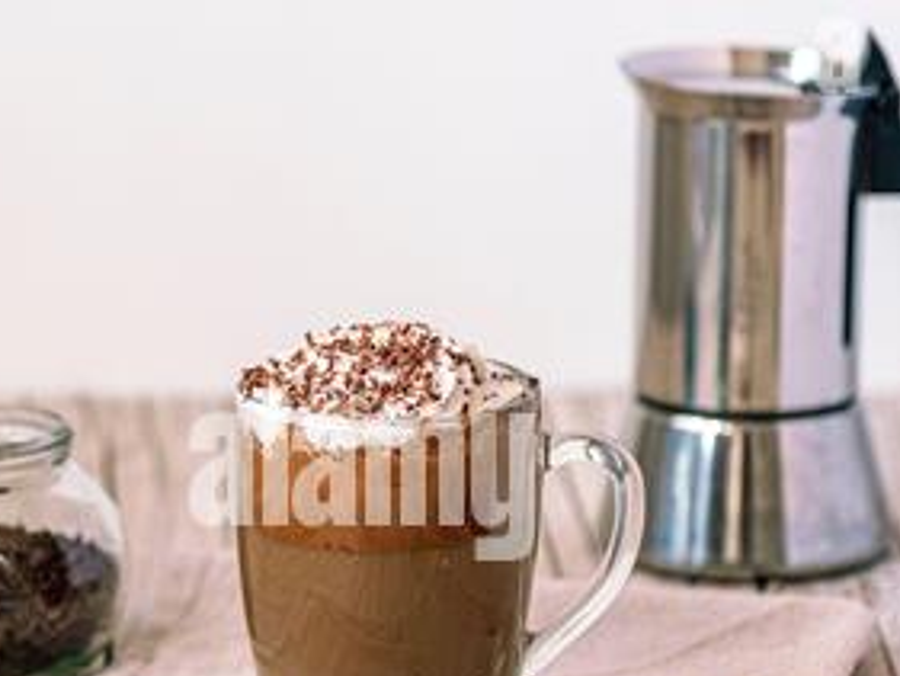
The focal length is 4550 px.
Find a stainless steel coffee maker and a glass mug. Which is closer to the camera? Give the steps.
Stainless steel coffee maker: pixel (773, 302), depth ≈ 143.2 cm
Glass mug: pixel (408, 587), depth ≈ 119.3 cm
Comparison: 119.3 < 143.2
Closer to the camera: glass mug
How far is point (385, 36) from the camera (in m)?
1.625
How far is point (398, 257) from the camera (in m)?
1.650
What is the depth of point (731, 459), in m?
1.443
